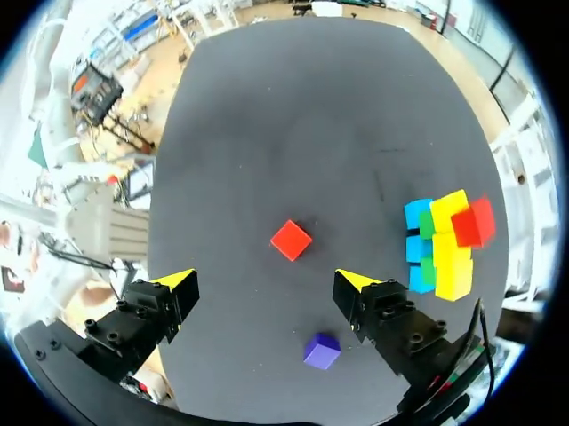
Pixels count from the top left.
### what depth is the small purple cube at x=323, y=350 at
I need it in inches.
Estimated at 5.7 inches.

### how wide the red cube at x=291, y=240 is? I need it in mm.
Somewhere near 31 millimetres.

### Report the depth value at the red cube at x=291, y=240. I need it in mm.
That's 176 millimetres.

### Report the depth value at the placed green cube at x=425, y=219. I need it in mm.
Around 147 millimetres.

